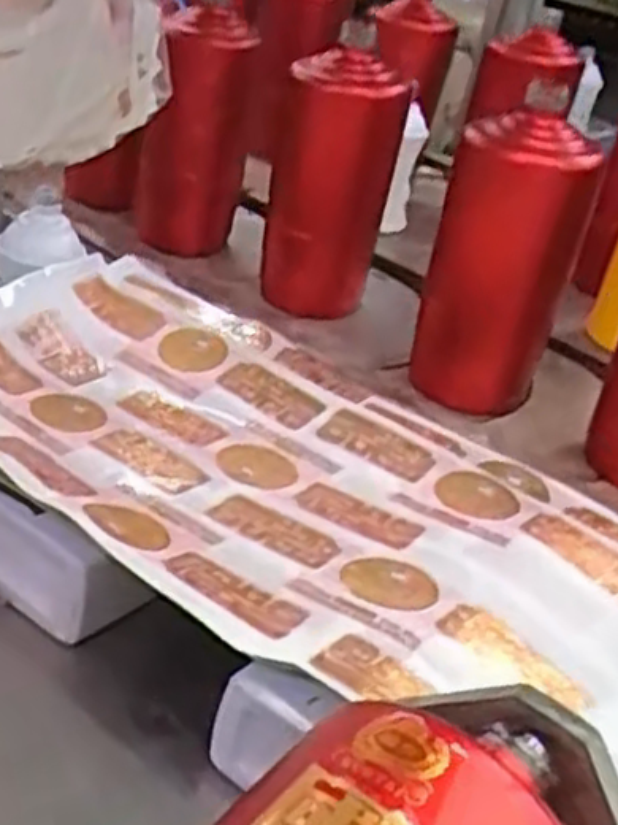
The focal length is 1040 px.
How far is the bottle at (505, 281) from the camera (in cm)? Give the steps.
Edge pixels: (544, 112), (457, 411)
True size ≈ 19.4 cm
Size in pixels = √((544 − 457)² + (411 − 112)²) = 311 px
Distance from the camera = focal length × true size / size in pixels = 1040 × 19.4 / 311 = 64.9 cm
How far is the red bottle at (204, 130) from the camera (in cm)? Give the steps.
Edge pixels: (220, 4), (177, 256)
True size ≈ 20.0 cm
Size in pixels = √((220 − 177)² + (256 − 4)²) = 256 px
Distance from the camera = focal length × true size / size in pixels = 1040 × 20.0 / 256 = 81.2 cm
